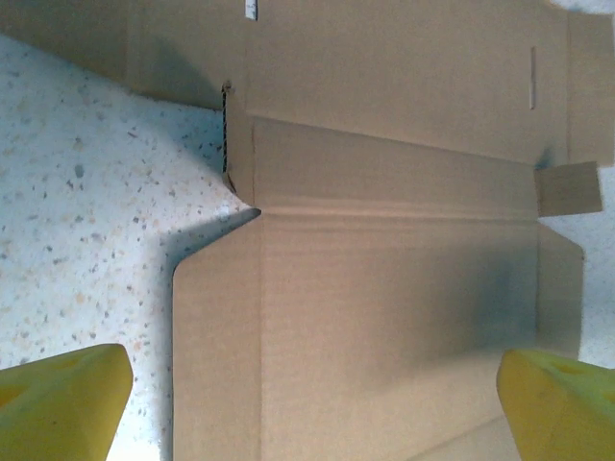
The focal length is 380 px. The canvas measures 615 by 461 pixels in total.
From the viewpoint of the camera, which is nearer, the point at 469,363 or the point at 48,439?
the point at 48,439

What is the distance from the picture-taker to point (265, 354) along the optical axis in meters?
0.196

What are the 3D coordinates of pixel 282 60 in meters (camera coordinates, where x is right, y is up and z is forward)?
(-0.014, 0.092, 0.202)

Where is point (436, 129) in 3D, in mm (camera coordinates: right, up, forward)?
(93, 72, 267)

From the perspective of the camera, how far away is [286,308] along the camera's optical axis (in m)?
0.202

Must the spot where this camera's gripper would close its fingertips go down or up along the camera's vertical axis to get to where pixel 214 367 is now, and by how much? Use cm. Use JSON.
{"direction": "down", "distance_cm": 3.2}

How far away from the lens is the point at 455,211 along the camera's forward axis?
0.278m

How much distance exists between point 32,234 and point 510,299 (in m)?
0.333

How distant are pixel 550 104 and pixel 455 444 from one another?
315 mm

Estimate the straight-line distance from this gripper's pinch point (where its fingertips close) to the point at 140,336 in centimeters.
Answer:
10.4

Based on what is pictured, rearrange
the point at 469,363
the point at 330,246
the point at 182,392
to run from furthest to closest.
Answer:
1. the point at 469,363
2. the point at 330,246
3. the point at 182,392

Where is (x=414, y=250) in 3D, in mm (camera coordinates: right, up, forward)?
(73, -14, 254)

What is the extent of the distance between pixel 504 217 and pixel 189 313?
265 millimetres

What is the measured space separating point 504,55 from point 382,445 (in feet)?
1.046

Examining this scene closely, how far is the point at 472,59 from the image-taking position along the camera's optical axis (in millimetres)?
290

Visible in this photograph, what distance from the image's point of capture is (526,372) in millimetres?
81

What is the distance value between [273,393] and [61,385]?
0.143 meters

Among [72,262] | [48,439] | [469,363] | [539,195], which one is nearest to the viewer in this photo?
[48,439]

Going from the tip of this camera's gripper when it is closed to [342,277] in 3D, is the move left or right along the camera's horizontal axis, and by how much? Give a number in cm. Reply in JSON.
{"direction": "right", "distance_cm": 2.0}

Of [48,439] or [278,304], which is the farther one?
[278,304]

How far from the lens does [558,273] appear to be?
0.359 meters

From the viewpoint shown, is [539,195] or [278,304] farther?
[539,195]

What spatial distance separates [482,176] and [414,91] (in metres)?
0.093

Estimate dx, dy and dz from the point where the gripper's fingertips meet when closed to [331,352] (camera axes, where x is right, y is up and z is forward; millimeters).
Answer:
(12, -37, 124)

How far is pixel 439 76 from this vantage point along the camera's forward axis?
0.270 metres

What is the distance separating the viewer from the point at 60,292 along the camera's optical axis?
0.149m

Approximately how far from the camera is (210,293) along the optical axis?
0.179m
